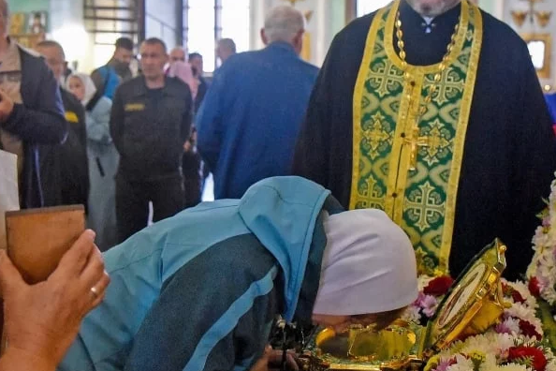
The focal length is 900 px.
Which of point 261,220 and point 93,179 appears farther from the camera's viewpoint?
point 93,179

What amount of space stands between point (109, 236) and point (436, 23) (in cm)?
385

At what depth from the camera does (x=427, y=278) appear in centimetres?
261

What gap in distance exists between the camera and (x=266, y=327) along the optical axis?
187 centimetres

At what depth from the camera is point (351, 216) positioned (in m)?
2.04

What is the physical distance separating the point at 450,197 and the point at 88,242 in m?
1.74

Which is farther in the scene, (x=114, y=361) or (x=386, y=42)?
(x=386, y=42)

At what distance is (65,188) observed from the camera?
16.3 feet

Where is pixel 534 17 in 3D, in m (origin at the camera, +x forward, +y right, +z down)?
(12.85, 3.74, -2.47)

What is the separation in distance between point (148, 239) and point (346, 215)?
44 centimetres

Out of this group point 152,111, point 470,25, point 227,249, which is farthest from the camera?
point 152,111

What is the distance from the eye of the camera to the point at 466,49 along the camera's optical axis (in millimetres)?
3048

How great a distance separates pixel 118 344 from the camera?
190 cm

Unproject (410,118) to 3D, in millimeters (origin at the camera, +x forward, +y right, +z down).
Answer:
(3029, 450, -228)

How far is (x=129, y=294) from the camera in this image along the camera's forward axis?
6.27ft

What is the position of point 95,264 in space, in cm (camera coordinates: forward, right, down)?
(143, -28, 12)

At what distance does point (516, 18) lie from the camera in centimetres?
1290

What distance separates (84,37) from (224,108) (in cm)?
918

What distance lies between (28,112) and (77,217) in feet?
7.69

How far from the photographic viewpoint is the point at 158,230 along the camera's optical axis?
1.99 meters

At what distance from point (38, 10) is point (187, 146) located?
6.80 meters

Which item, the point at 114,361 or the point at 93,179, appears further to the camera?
the point at 93,179

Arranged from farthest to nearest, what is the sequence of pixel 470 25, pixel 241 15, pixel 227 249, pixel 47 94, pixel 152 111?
pixel 241 15 > pixel 152 111 > pixel 47 94 > pixel 470 25 > pixel 227 249
